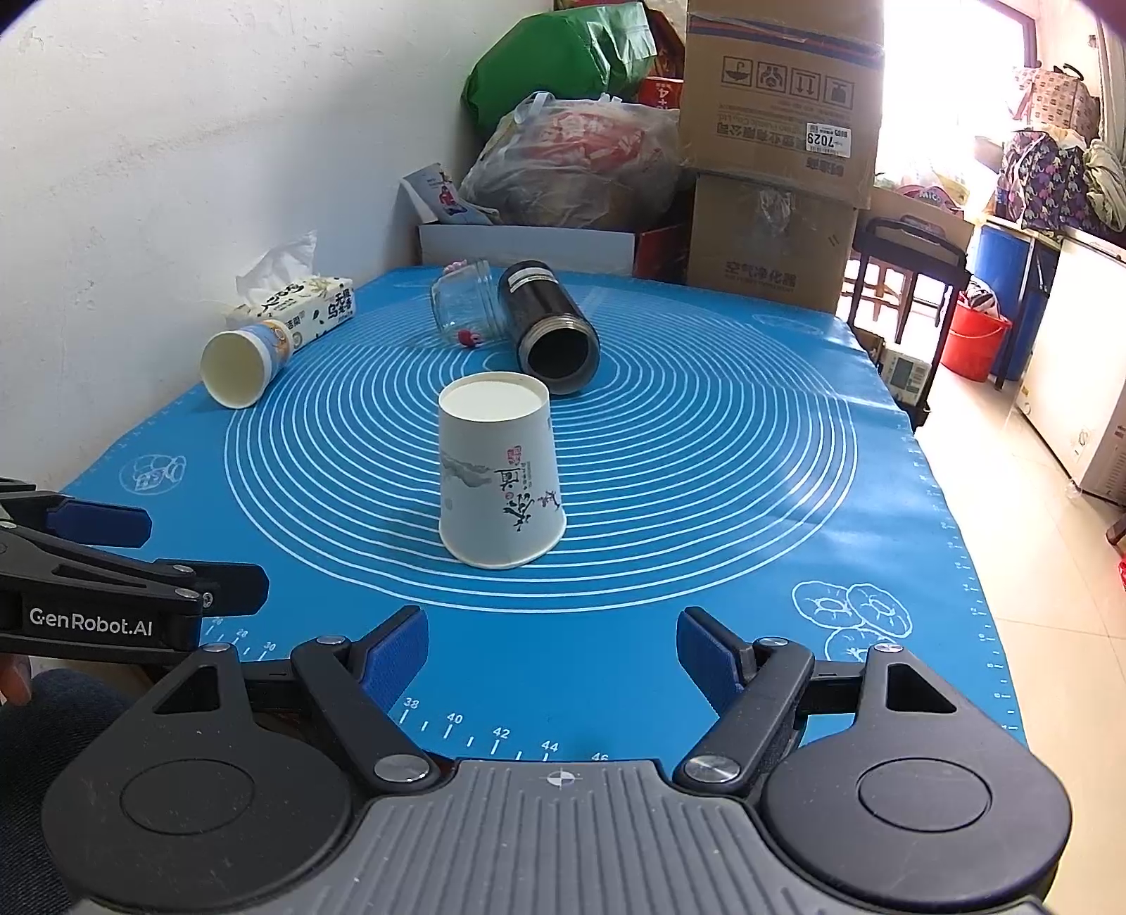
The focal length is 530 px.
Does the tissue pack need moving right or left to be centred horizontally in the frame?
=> right
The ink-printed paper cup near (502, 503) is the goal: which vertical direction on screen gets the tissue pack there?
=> down
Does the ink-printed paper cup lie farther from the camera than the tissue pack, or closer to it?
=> closer
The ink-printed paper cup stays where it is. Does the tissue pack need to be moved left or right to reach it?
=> right
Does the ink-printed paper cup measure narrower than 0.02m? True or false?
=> false
